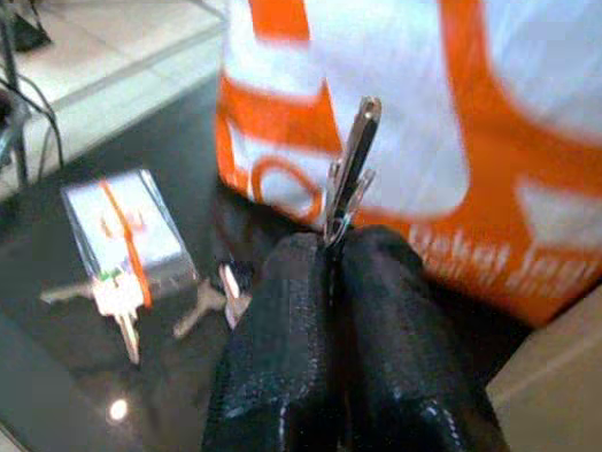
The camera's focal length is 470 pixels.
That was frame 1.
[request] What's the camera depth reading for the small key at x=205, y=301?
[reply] 0.296 m
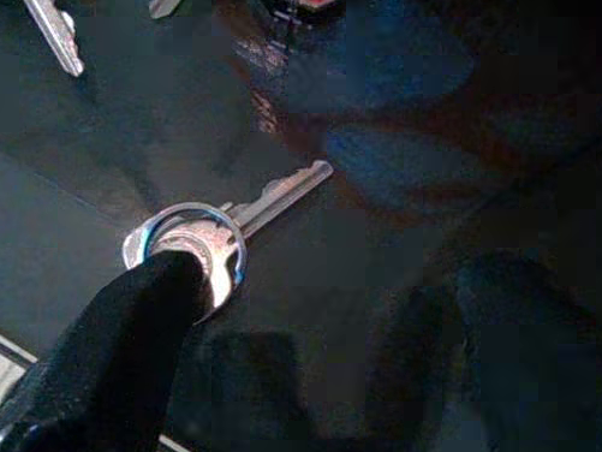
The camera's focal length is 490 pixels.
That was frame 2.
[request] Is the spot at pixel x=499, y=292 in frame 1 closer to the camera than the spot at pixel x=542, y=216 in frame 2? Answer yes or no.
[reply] No
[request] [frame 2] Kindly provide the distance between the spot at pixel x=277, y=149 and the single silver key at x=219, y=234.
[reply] 0.030 m
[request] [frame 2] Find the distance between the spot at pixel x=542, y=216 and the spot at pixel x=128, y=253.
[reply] 0.107 m
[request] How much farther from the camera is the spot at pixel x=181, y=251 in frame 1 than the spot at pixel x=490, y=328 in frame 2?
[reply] 0.222 m
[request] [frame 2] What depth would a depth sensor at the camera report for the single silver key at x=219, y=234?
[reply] 0.115 m
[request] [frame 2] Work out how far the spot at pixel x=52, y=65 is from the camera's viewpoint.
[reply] 0.130 m
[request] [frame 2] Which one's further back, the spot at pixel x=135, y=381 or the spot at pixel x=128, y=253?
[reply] The spot at pixel x=128, y=253
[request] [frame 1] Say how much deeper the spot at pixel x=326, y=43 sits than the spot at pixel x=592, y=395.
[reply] 0.037 m
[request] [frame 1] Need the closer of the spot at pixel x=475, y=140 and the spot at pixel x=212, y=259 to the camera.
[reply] The spot at pixel x=475, y=140
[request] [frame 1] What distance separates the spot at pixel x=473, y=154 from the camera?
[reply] 0.230 m
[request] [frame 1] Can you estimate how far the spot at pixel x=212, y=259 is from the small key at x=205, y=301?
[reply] 0.034 m
